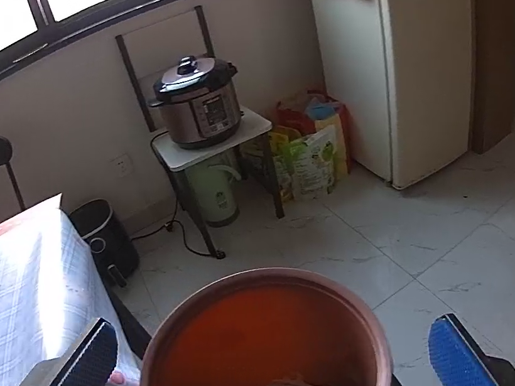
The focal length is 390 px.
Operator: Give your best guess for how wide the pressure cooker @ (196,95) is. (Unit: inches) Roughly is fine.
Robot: 11 in.
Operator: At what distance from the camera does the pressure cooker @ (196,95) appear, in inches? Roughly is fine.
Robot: 46 in.
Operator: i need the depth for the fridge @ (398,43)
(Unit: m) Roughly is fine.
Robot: 1.16 m.
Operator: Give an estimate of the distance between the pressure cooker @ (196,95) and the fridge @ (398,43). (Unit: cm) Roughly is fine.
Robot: 69 cm.
